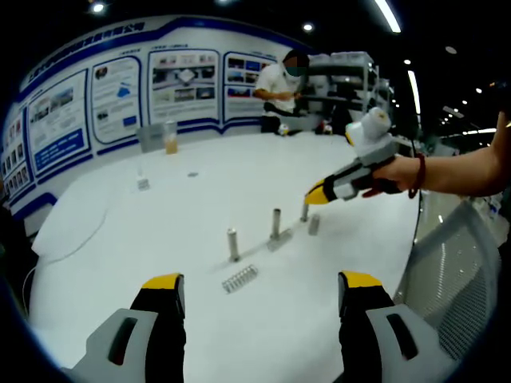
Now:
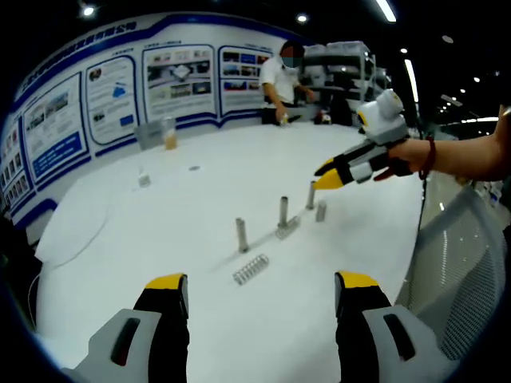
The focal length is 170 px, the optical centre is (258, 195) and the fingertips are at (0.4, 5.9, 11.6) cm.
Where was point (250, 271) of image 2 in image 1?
[239, 281]
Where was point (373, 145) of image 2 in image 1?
[360, 166]
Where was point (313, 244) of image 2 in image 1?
[305, 256]
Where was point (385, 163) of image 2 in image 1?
[370, 183]
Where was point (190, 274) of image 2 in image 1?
[186, 274]
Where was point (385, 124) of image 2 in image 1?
[370, 144]
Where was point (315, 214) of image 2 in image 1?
[308, 226]
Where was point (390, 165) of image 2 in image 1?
[374, 186]
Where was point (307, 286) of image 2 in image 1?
[296, 297]
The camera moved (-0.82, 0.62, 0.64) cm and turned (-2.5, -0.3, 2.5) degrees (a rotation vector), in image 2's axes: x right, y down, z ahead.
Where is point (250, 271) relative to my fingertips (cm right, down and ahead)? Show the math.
Same point in image 1: (239, 281)
Lens distortion: small
Corrected for the turn = (239, 281) rotated by (2.5, 0.3, -2.5) degrees = (244, 273)
Disparity in x = 244 - 250 = -6 px, too small to triangulate
Depth by eye: about 20.9 cm
Right of the camera: about -1.1 cm
Down from the camera: about 10.2 cm
Offset = (right, down, depth) - fingertips = (-1.1, 10.2, 20.9) - (0.4, 5.9, 11.6) = (-1.5, 4.3, 9.3) cm
Between the fingers? no
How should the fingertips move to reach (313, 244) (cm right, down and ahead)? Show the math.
Same point in image 1: (305, 256)
Lens distortion: small
Corrected for the turn = (305, 256) rotated by (2.5, 0.3, -2.5) degrees = (308, 246)
Disparity in x = 308 - 313 = -5 px, too small to triangulate
Depth by eye: about 24.8 cm
Right of the camera: about 8.5 cm
Down from the camera: about 7.7 cm
Offset = (right, down, depth) - fingertips = (8.5, 7.7, 24.8) - (0.4, 5.9, 11.6) = (8.1, 1.8, 13.2) cm
Between the fingers? no
